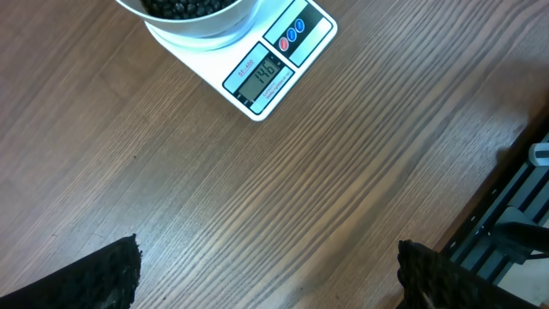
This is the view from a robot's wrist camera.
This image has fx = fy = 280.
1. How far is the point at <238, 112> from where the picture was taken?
13.2 inches.
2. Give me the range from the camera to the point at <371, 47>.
13.4 inches.
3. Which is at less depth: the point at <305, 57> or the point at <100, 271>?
The point at <100, 271>.
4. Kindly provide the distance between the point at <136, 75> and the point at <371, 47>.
11.3 inches.
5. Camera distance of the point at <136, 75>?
13.2 inches.
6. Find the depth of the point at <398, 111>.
13.3 inches.
